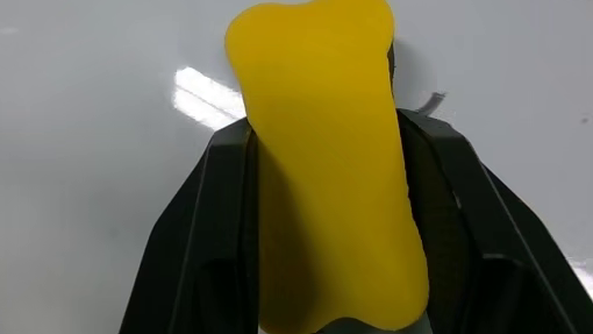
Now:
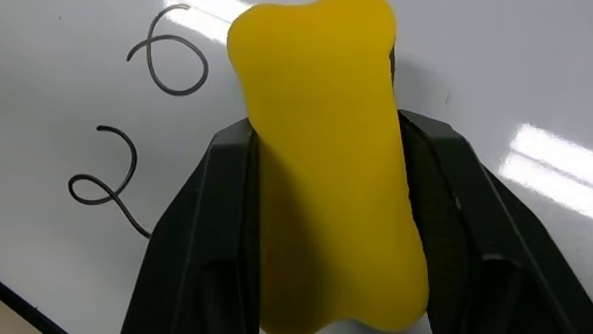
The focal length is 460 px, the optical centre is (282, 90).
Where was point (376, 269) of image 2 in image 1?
moved
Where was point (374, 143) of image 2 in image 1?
moved
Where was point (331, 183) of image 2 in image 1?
moved
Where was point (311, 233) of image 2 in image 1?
moved
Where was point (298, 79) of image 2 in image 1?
moved
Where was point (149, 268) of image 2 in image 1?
on the gripper
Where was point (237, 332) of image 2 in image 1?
on the gripper
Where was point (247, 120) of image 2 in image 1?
on the gripper
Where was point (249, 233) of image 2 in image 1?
on the gripper
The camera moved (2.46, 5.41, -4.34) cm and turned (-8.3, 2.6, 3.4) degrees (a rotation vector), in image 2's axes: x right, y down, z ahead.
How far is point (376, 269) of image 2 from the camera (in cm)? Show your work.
Same point in image 1: it moved, so can't triangulate
Depth by eye ≈ 8.1 cm
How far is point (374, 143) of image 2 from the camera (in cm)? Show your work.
Same point in image 1: it moved, so can't triangulate
Depth by eye ≈ 8.5 cm
